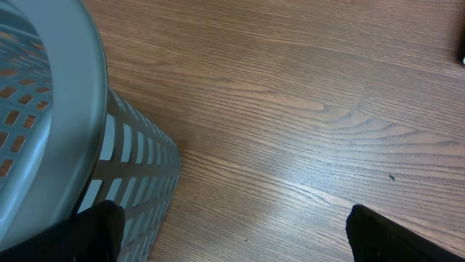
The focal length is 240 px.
Query: Is the grey basket @ (83,145) positioned to the left or right of the gripper in this frame?
Result: left
Query: Would the jaws have to travel up or down in the wrist-cam image to be aimed directly at the grey basket @ (83,145)?
Result: up
Query: How much distance separates the camera from the grey basket @ (83,145), in meters? Leave out the unit.
Result: 0.079
